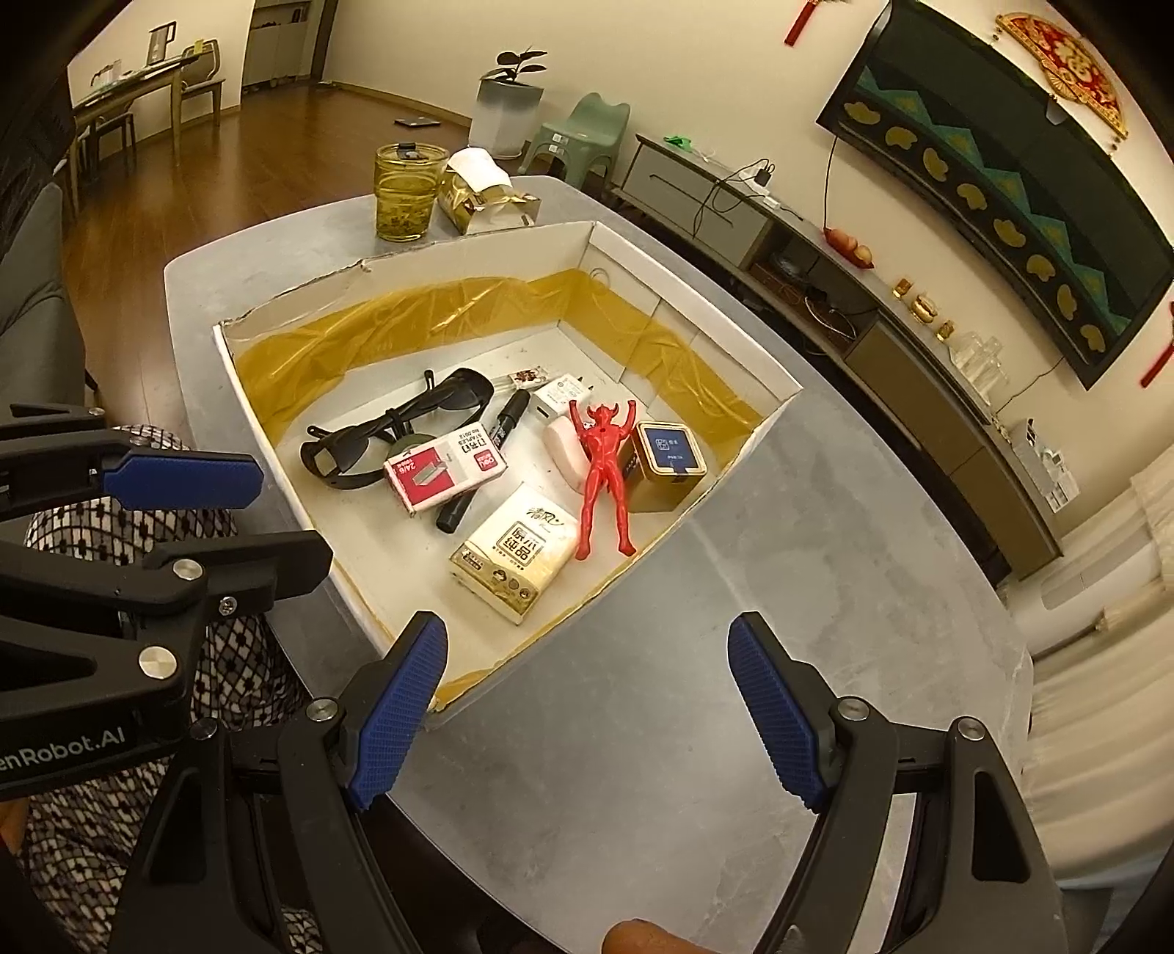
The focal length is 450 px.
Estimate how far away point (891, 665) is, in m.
0.343
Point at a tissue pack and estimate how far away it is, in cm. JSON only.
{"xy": [518, 554], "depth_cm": 25.9}
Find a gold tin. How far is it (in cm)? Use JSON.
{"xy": [666, 464], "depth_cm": 30.3}
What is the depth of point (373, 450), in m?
0.277
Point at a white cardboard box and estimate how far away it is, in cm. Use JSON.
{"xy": [742, 359], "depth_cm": 30.9}
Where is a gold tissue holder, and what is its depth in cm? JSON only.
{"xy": [485, 194], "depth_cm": 45.0}
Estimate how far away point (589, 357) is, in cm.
41.5
